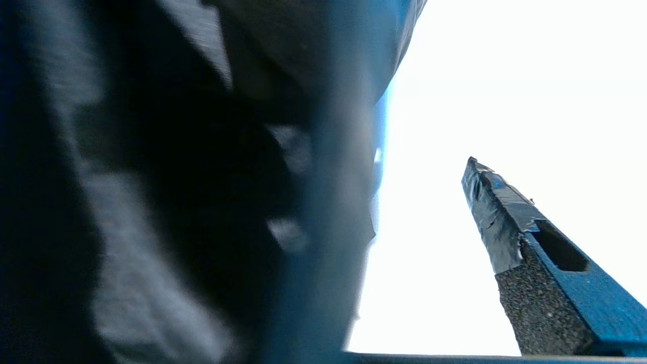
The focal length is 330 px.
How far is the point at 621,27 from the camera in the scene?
47.2 cm

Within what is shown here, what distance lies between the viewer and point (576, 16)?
0.478 metres

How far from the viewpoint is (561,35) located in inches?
18.97

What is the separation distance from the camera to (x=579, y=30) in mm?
478

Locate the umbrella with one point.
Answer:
[177,177]
